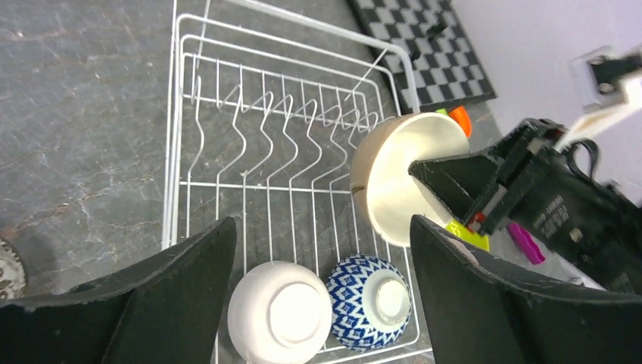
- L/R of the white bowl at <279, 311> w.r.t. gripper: left
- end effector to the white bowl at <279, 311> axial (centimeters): 2.1
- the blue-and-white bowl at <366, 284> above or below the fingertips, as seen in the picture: below
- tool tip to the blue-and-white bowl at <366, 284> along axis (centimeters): 6.4
